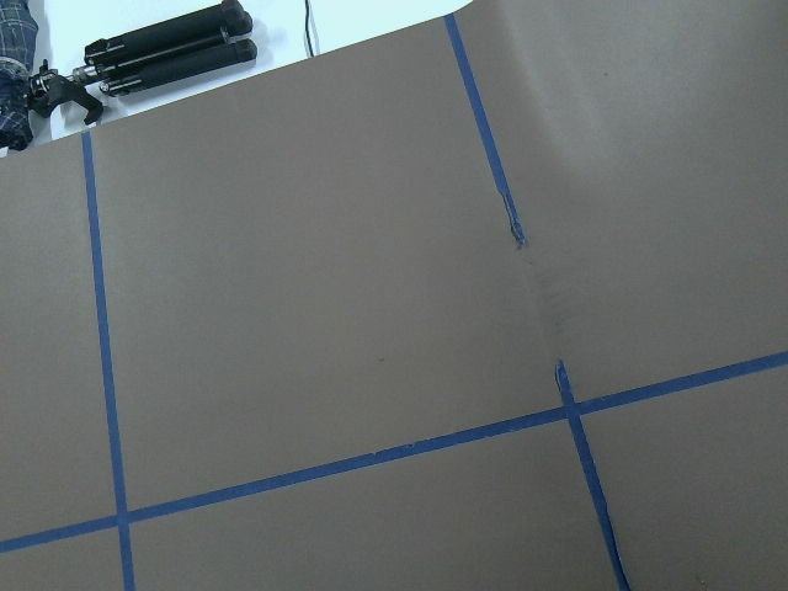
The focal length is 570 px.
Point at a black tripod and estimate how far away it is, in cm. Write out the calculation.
Pixel: (192, 43)
Endpoints: (28, 107), (251, 21)
Span in the image = sqrt((251 - 28)**2 + (107 - 21)**2) = 239 px
Actual span ~ 30.0 cm
Distance = focal length * actual span / span in the image = 570 * 30.0 / 239 = 71.5 cm
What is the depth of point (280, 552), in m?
0.479
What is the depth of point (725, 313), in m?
0.464
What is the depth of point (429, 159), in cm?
53.8
